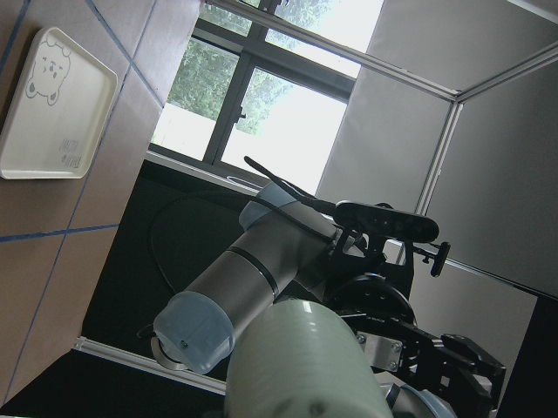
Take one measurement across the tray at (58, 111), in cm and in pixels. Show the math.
Real size ≈ 22.1 cm
Opposite edges: (36, 177), (80, 47)
Size in the image = √((80 - 36)² + (177 - 47)²) = 137 px
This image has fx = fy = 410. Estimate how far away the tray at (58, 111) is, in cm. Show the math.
Depth = focal length × real size / size in the image = 410 × 22.1 / 137 = 66.1 cm
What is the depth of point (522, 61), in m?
1.075
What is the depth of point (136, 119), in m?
1.075
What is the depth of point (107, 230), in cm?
117.1
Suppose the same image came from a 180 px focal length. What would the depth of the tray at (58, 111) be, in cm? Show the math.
Depth = focal length × real size / size in the image = 180 × 22.1 / 137 = 29.0 cm
